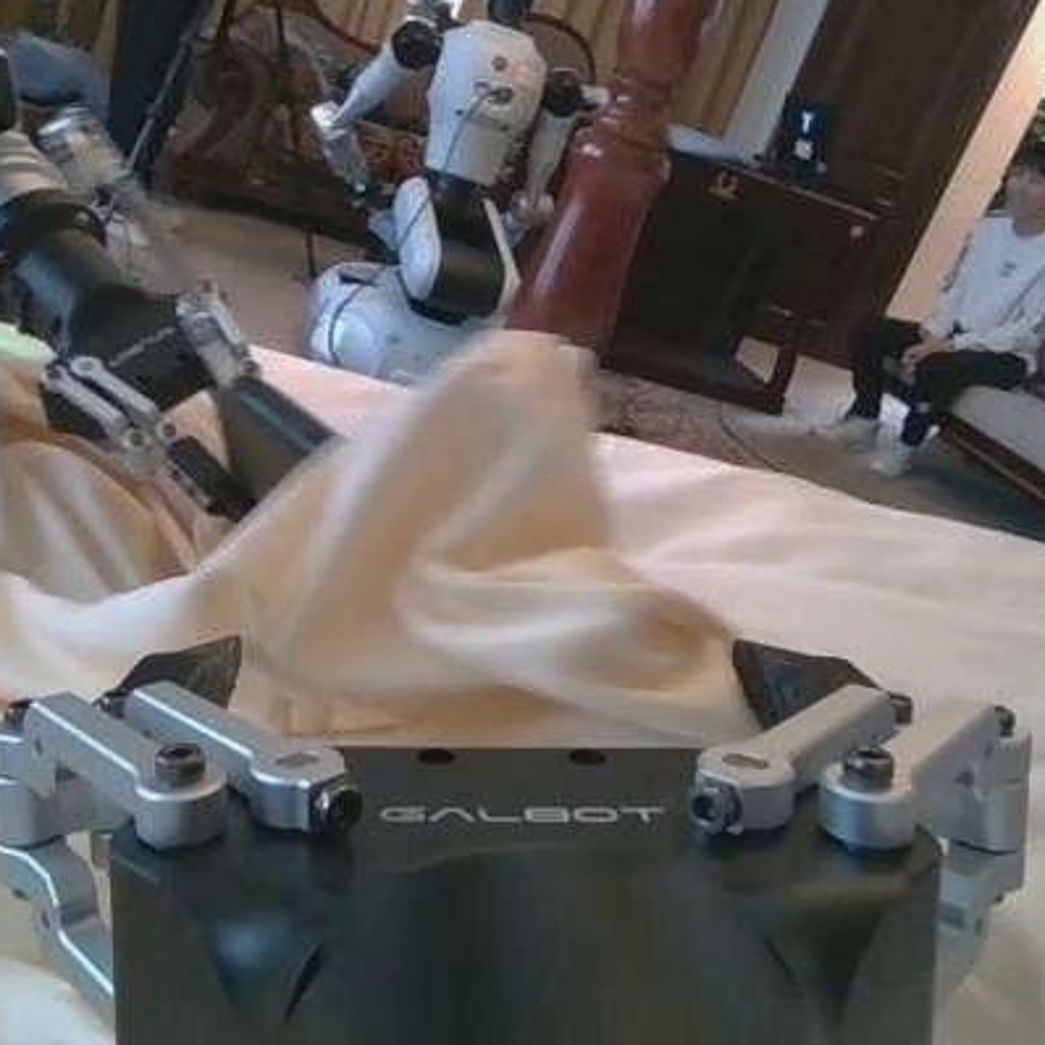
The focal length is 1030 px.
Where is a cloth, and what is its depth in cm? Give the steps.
Pixel: (1006, 282)
Opposite edges: (978, 346), (1021, 236)
Size in the image = √((1021 - 978)² + (346 - 236)²) = 118 px
Physical size ≈ 39.0 cm
Distance from the camera = focal length · physical size / size in the image = 1030 · 39.0 / 118 = 340.4 cm
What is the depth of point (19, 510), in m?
0.463
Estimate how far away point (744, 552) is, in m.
0.694
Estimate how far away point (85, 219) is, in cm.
46.8
